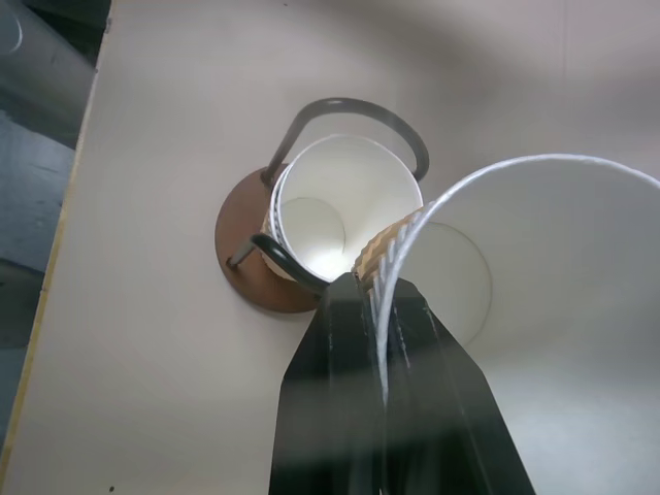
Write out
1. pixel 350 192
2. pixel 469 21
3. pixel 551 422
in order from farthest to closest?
pixel 469 21, pixel 350 192, pixel 551 422

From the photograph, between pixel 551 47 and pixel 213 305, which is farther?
pixel 551 47

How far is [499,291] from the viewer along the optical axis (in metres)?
0.140

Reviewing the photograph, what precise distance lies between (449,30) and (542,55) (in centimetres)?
10.7

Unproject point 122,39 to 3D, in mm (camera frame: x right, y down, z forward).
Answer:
(-138, -144, 274)

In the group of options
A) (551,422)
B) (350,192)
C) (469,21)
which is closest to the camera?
(551,422)

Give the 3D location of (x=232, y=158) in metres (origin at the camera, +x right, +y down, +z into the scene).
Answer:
(-0.065, -0.065, 0.287)

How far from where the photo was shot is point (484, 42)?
14.57 inches

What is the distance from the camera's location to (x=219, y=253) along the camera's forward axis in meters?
0.273

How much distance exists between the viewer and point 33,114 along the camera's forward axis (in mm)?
434

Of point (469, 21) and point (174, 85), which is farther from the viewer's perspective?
point (469, 21)

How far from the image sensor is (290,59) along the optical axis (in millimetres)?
308

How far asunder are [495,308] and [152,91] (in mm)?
259

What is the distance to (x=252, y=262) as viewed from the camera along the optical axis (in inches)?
10.87

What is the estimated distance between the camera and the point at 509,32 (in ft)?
1.256

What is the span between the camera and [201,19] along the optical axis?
11.51 inches

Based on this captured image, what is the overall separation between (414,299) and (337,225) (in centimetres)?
21.4

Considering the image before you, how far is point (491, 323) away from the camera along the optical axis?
14.1cm

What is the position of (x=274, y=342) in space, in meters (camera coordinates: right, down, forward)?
(-0.034, 0.063, 0.278)

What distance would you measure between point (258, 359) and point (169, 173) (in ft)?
0.455

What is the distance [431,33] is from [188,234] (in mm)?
269

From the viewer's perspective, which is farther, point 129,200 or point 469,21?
point 469,21

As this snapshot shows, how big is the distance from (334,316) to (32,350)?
249mm
